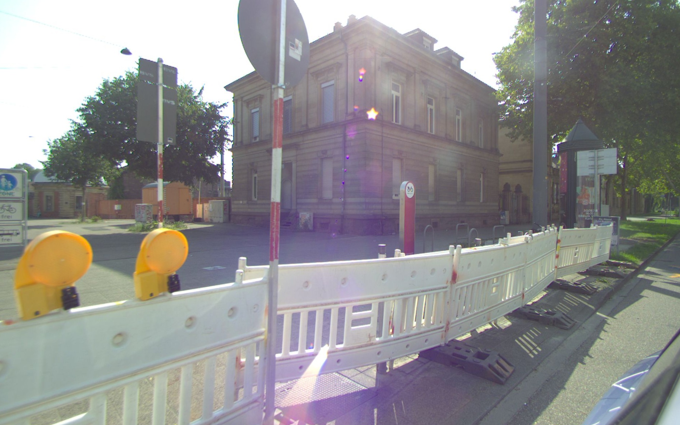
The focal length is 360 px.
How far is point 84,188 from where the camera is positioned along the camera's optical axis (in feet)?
123

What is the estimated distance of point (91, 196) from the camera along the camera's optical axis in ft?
126

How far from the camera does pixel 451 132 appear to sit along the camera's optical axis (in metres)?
22.9

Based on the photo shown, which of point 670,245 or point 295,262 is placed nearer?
point 295,262

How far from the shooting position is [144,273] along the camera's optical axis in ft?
23.8

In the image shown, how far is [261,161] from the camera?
75.9 feet

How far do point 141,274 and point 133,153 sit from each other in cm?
1317

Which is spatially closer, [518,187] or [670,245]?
[670,245]

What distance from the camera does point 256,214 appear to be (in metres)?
23.5

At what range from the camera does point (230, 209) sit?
26.8 meters

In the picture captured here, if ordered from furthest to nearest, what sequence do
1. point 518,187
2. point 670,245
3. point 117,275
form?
point 518,187, point 670,245, point 117,275

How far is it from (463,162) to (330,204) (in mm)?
10236

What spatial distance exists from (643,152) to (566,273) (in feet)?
145

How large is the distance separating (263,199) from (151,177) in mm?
6527

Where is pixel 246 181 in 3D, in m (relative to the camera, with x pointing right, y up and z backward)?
(-6.39, 2.02, -24.53)

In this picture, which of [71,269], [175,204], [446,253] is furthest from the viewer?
[175,204]

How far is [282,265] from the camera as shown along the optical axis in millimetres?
8381

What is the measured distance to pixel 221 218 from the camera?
2666 centimetres

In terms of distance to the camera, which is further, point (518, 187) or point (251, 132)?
point (518, 187)

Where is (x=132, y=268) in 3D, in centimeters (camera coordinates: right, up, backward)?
(-452, -118, -781)

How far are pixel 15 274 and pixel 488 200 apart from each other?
26.2 metres

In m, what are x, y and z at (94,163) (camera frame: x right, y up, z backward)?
(-17.84, 3.40, -25.82)

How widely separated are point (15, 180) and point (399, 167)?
1550 centimetres
